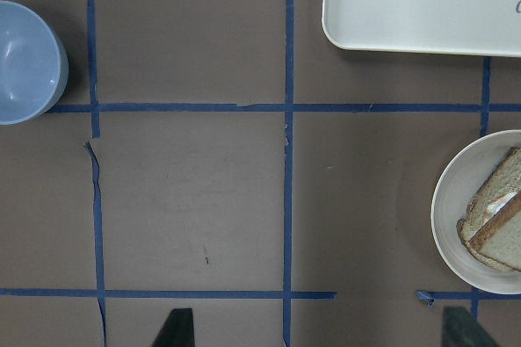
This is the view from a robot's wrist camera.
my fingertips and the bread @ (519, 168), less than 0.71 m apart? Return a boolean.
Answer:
True
